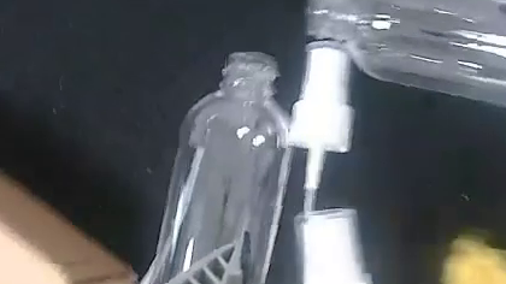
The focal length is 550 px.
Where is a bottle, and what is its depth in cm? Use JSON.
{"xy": [233, 159], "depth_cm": 23.8}
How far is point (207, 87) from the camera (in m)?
0.26
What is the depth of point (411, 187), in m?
0.23
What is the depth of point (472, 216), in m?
0.23
